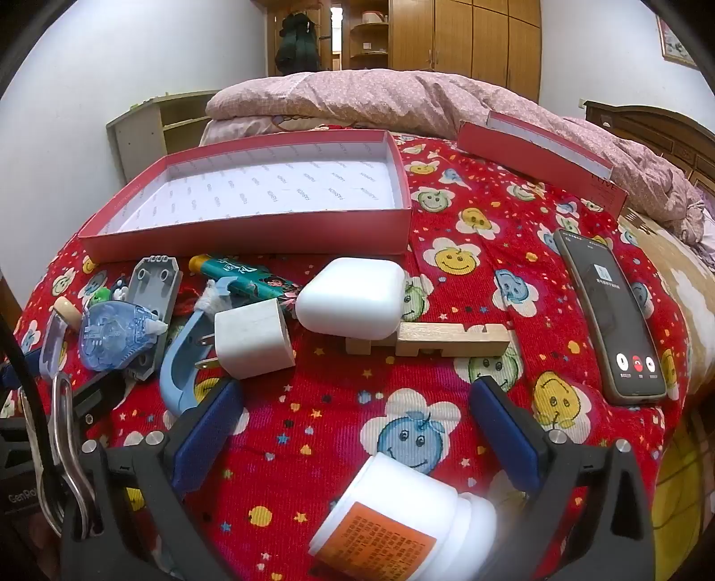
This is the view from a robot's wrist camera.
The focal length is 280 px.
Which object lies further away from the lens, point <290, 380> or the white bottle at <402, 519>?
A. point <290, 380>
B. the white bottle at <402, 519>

A

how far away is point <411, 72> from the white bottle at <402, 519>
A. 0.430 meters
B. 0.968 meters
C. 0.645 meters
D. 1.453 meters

B

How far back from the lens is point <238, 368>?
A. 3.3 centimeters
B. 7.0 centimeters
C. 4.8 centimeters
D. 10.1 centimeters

D

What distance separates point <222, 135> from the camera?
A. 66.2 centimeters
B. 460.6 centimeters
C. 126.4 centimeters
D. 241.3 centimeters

A

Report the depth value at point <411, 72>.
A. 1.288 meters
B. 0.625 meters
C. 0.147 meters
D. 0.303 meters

B

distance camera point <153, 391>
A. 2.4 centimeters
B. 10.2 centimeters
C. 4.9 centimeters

B

